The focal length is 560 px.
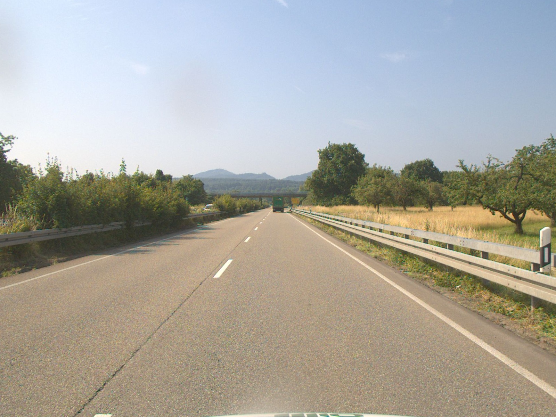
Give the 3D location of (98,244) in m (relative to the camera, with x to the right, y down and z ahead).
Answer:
(-6.61, 1.26, 20.86)

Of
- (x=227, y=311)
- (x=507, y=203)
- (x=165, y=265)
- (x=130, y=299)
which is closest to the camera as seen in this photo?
(x=227, y=311)

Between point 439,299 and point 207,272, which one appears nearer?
point 439,299

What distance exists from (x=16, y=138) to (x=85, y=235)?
39.0 m

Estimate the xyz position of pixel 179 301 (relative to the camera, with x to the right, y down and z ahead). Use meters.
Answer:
(-1.58, 1.41, 8.99)

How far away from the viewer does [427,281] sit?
39.4 feet

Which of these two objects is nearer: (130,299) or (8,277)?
(130,299)

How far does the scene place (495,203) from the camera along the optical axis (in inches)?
1449

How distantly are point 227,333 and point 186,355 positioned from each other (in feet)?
3.49

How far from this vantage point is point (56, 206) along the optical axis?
58.4ft

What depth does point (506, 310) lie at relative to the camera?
8.49 m

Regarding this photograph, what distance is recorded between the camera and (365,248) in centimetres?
2045

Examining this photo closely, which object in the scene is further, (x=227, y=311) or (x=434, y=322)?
(x=227, y=311)

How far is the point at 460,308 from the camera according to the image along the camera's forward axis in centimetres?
854

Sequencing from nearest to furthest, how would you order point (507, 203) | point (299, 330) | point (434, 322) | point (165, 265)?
point (299, 330) < point (434, 322) < point (165, 265) < point (507, 203)

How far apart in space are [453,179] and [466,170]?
1.25m

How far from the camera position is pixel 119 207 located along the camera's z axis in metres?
23.7

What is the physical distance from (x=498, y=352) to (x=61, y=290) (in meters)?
7.38

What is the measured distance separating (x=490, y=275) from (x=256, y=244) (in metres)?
13.7

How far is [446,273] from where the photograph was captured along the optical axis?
11.7 meters

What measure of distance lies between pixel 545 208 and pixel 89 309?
136ft

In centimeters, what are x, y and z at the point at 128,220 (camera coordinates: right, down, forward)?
(-673, 50, 2539)

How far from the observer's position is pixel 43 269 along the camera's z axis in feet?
43.4
